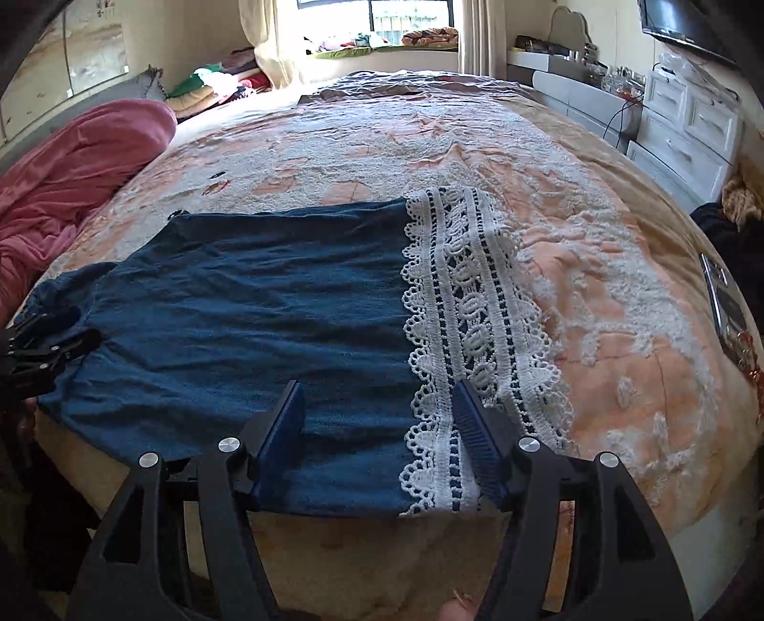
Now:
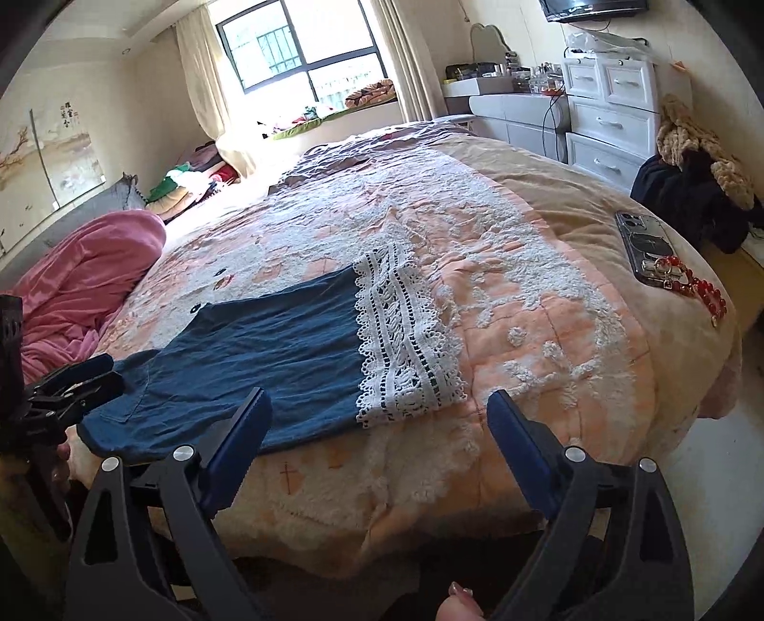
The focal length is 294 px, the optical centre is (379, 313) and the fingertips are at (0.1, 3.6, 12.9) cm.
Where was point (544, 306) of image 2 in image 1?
[657, 356]
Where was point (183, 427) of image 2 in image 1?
[109, 403]
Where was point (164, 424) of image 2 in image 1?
[90, 385]
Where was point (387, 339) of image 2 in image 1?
[460, 365]
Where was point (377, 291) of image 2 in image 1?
[446, 260]
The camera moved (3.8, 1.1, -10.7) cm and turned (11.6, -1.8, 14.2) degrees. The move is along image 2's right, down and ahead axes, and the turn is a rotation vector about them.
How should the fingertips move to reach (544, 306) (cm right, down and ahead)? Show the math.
Same point in image 1: (657, 356)
Lens distortion: too large to triangulate
Estimated depth ~ 21.3 cm
Right of the camera ~ 13.4 cm
Down from the camera ~ -0.6 cm
Offset = (right, down, depth) - fingertips = (13.4, -0.6, 21.3) - (0.1, 3.6, 12.9) = (13.3, -4.2, 8.4) cm
Between the fingers? no
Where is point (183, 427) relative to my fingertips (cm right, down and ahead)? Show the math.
Same point in image 1: (109, 403)
Lens distortion: too large to triangulate
Estimated depth ~ 21.1 cm
Right of the camera ~ -18.1 cm
Down from the camera ~ 10.5 cm
Offset = (right, down, depth) - fingertips = (-18.1, 10.5, 21.1) - (0.1, 3.6, 12.9) = (-18.2, 6.9, 8.2) cm
Between the fingers? no
